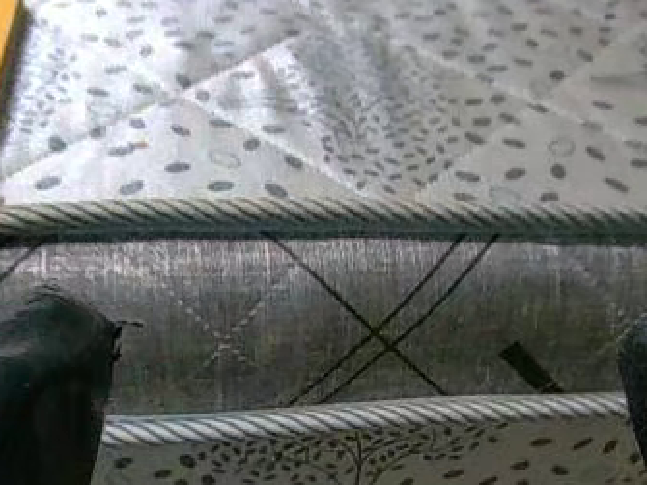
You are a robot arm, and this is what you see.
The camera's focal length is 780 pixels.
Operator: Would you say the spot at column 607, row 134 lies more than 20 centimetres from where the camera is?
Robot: Yes
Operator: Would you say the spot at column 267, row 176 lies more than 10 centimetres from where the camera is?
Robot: Yes
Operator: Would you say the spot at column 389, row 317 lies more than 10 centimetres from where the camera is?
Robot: Yes
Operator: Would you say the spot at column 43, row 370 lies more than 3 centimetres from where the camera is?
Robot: Yes
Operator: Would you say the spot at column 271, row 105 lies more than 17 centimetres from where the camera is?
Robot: Yes
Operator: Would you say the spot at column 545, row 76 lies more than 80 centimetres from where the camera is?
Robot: No
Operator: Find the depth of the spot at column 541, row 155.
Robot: 29.0 centimetres
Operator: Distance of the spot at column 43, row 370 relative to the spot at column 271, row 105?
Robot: 23.2 centimetres
